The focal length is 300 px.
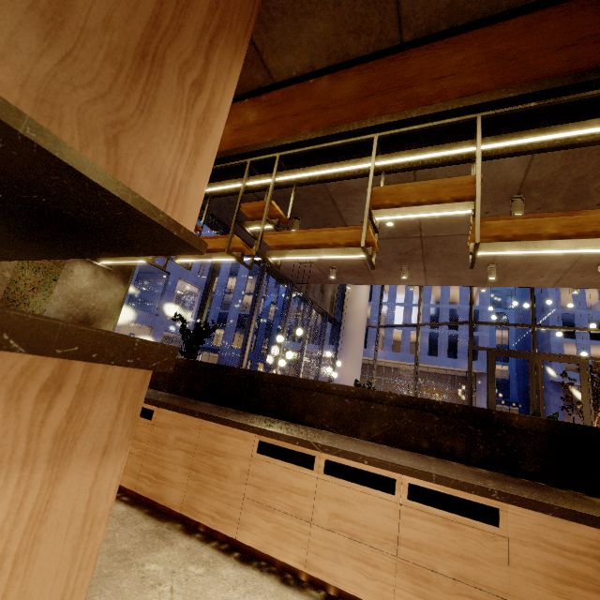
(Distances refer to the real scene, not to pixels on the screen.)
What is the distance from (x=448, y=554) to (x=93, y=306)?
5275 mm

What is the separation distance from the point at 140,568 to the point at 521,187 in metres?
6.18

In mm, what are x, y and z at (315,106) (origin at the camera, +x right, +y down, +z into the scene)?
(172, -2158, 3344)

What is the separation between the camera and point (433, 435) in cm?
223

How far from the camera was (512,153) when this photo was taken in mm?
2898

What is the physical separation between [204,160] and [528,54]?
2.97 meters

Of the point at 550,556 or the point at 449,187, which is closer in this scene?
the point at 550,556

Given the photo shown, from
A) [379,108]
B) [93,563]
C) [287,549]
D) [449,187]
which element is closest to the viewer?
[93,563]

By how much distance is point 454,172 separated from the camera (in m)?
4.57

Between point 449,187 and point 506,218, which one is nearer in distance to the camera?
point 506,218

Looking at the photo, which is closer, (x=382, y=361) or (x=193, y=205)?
(x=193, y=205)

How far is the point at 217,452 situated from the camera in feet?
7.29

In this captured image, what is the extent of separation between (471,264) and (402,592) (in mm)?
2304

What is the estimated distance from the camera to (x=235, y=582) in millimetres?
1722

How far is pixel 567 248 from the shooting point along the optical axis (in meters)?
2.19

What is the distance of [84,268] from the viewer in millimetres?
4602

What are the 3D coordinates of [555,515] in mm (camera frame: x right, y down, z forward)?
(1203, 1013, 1413)

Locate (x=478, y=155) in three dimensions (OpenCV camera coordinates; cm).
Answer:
(146, -119, 246)

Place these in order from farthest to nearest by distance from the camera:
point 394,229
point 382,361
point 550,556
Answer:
point 382,361, point 394,229, point 550,556

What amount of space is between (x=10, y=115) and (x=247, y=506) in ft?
7.42

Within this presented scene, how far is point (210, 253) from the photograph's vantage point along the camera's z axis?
3672mm

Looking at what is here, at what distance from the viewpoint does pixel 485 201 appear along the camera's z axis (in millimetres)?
5074

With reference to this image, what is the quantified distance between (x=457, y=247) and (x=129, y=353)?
23.4 ft
